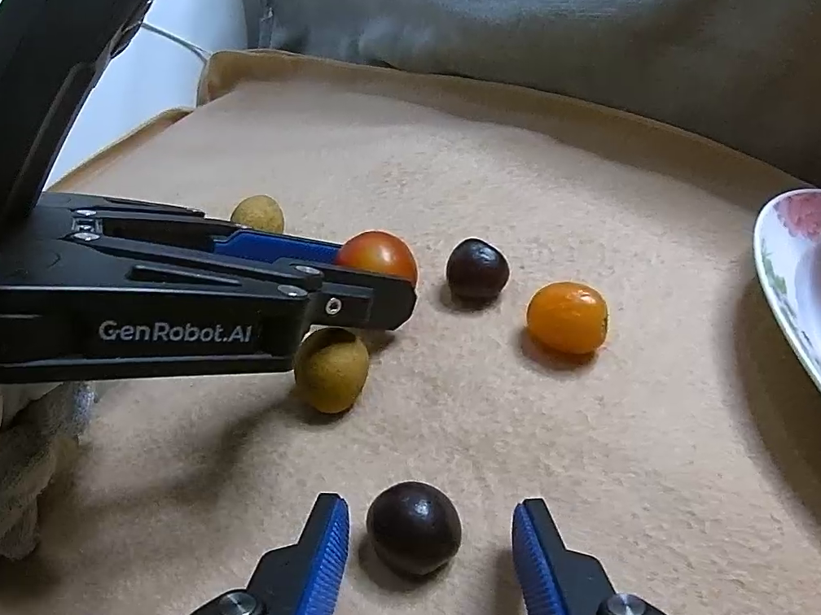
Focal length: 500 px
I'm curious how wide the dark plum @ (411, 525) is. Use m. The span of the dark plum @ (411, 525) from edge to edge is 0.023 meters.
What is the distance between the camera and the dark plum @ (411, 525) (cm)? The z-distance from the camera to the dark plum @ (411, 525) is 11.6 centimeters.
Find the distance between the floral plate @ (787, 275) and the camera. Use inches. The floral plate @ (787, 275) appears at a camera distance of 6.2 inches.
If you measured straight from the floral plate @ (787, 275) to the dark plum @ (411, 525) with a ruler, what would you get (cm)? The distance of the floral plate @ (787, 275) from the dark plum @ (411, 525) is about 17.1 centimeters.
